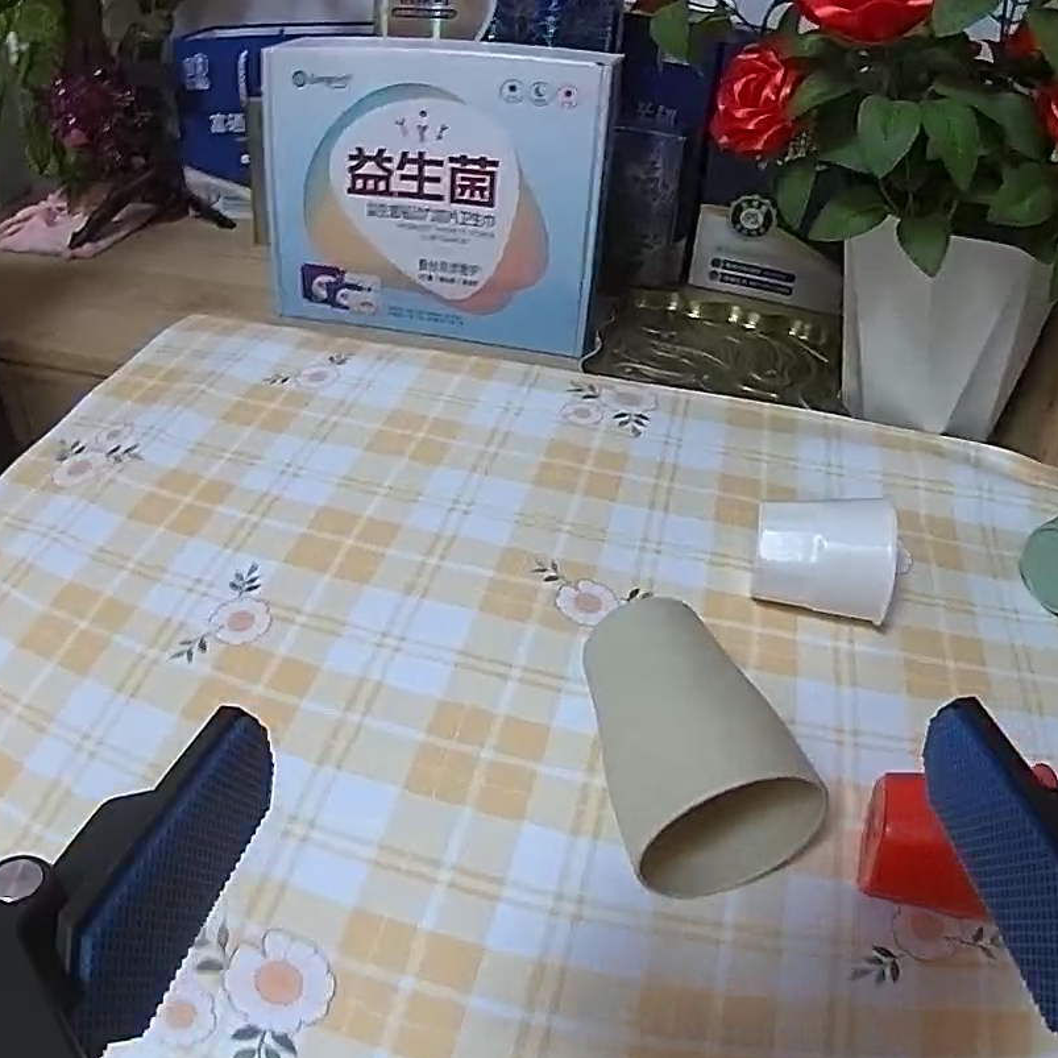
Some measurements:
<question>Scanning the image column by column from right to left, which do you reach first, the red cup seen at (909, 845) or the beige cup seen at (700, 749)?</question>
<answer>the red cup</answer>
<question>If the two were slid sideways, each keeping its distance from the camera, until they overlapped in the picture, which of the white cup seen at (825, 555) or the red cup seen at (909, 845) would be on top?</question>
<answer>the red cup</answer>
